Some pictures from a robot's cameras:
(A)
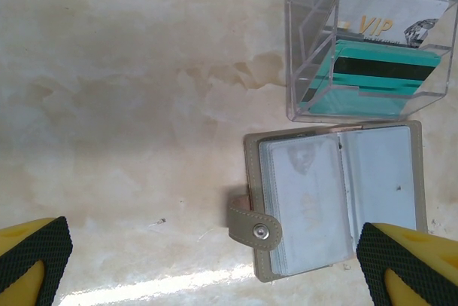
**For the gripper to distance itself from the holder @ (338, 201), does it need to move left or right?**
left

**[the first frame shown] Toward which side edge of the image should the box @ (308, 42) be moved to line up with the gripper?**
left

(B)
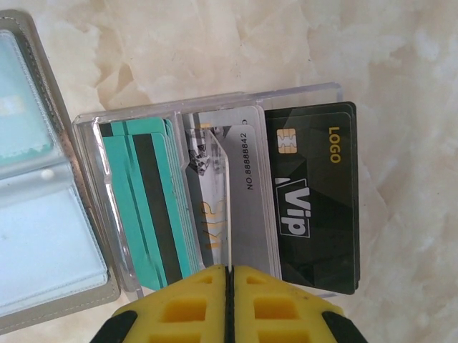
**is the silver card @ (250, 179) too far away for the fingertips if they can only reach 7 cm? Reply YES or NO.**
NO.

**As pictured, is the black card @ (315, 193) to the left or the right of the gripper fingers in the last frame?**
right

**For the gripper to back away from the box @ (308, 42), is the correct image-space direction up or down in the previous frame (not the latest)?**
down

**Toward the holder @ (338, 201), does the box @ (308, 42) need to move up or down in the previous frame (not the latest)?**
down

